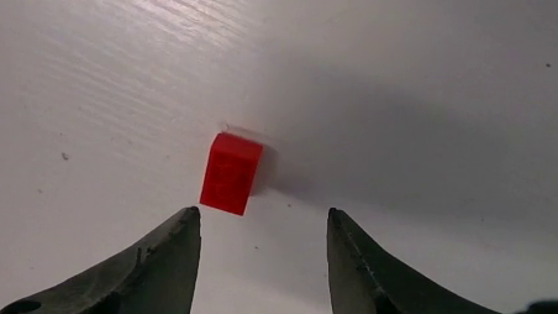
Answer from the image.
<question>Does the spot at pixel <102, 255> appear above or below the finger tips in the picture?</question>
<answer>Below.</answer>
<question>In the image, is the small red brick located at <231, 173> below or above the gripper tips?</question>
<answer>Above.</answer>
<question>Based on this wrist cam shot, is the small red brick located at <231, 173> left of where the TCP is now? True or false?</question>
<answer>True.</answer>
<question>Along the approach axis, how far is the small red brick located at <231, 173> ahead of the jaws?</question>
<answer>1.8 centimeters.</answer>
